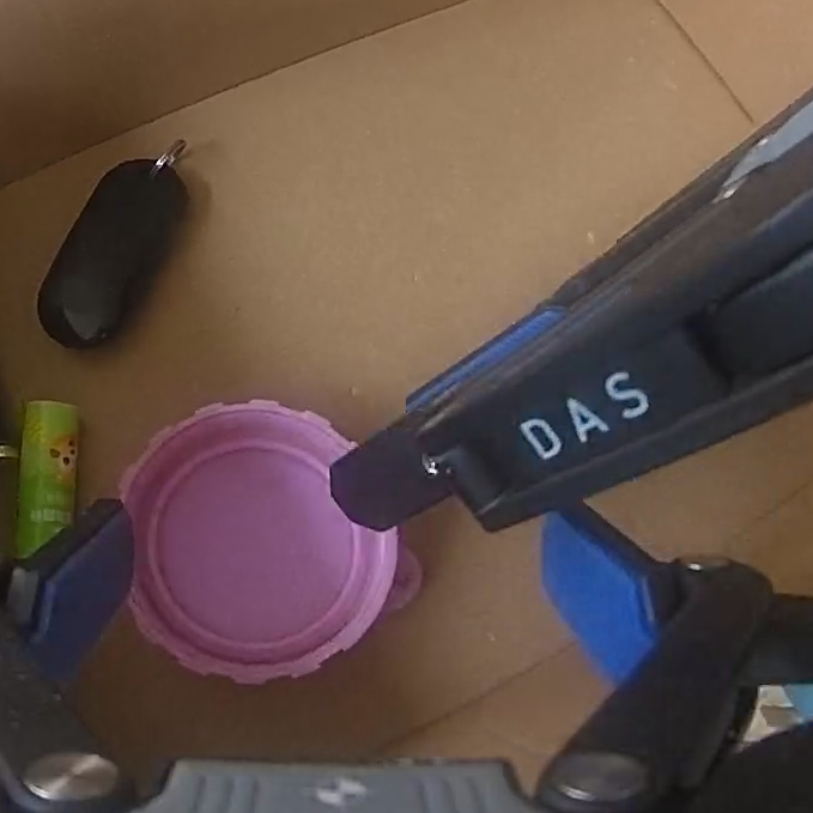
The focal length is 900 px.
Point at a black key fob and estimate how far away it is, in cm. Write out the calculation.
Position in the image: (113, 250)
Opposite edges: (77, 218), (160, 265)
Size in the image = sqrt((160 - 77)**2 + (265 - 218)**2) = 95 px
Physical size ~ 3.0 cm
Depth = focal length * physical size / size in the image = 900 * 3.0 / 95 = 28.4 cm
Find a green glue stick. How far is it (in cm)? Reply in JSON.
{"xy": [46, 472], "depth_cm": 23.7}
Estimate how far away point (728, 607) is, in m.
0.086
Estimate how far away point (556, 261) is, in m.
0.284
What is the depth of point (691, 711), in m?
0.067
